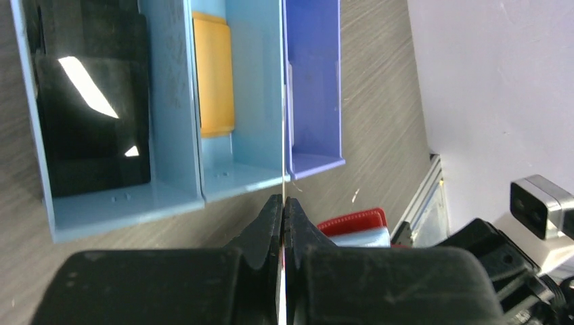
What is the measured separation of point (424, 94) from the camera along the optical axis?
1.984 ft

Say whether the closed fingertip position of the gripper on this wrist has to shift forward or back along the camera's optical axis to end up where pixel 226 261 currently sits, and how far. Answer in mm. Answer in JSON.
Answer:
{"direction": "back", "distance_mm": 115}

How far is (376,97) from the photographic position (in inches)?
18.19

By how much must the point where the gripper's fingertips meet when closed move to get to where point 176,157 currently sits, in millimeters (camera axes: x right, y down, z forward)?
(-70, -22, 43)

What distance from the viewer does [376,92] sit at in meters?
0.460

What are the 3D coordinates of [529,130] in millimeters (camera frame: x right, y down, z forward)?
(441, -60, 526)

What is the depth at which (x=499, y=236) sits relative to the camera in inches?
10.17

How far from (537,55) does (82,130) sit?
60.9 cm

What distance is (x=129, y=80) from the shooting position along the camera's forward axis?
194 millimetres

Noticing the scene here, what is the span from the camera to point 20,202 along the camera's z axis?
17.6 centimetres

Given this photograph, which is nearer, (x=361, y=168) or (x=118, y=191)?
(x=118, y=191)

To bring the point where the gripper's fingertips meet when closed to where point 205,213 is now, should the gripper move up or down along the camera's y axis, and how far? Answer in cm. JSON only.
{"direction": "down", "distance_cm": 2.8}

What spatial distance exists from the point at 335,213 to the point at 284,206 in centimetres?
30.8

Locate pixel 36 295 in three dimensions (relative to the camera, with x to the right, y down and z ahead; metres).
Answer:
(-0.161, 0.085, 0.186)

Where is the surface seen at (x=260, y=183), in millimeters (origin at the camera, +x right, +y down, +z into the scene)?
(-19, 15, 210)

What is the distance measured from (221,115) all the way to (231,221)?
0.105 metres

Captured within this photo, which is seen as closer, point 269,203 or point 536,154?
point 269,203

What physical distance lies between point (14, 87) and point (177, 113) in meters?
0.092

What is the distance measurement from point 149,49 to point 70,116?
0.067 metres

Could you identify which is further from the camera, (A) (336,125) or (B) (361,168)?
(B) (361,168)

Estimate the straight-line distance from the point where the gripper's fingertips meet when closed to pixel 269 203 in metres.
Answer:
0.025

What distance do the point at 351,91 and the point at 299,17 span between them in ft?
0.501

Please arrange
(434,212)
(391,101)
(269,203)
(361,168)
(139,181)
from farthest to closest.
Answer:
(434,212)
(391,101)
(361,168)
(139,181)
(269,203)

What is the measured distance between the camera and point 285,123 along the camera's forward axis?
22.7cm

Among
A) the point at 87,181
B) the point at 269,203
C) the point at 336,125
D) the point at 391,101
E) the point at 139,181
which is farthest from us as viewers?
the point at 391,101

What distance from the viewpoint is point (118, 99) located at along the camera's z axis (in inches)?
7.52

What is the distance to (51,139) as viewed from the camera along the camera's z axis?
0.565 feet
